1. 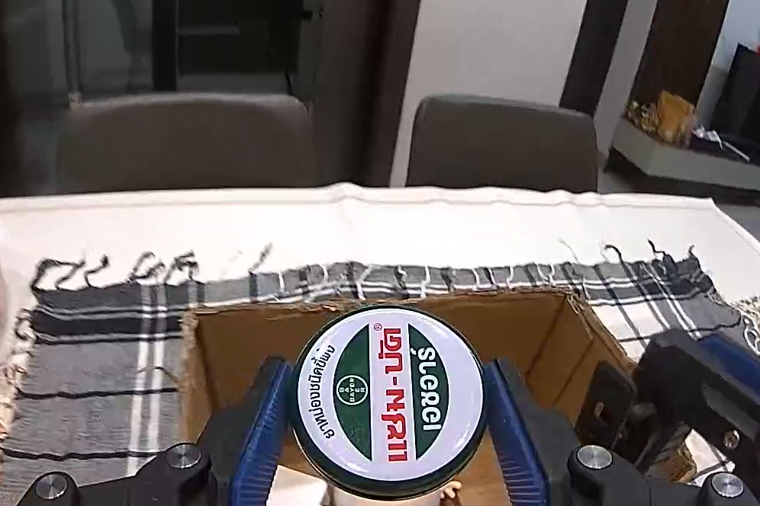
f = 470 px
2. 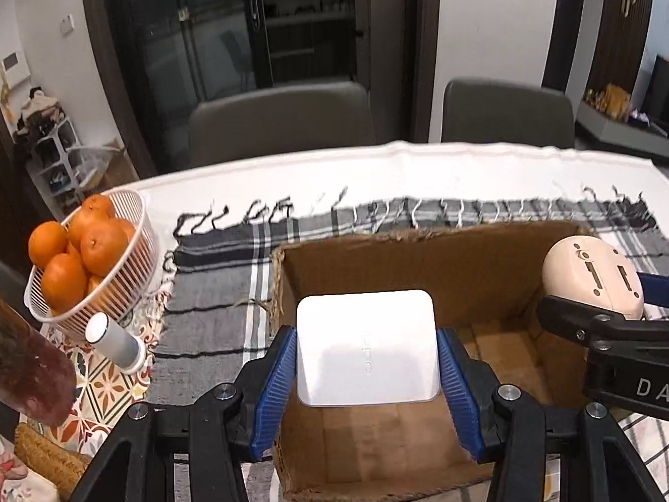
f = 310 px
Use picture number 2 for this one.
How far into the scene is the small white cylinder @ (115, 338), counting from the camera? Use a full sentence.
The small white cylinder @ (115, 338) appears at a camera distance of 24.1 cm.
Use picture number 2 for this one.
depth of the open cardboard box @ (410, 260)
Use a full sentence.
The range from the camera to the open cardboard box @ (410, 260) is 21.2 cm.
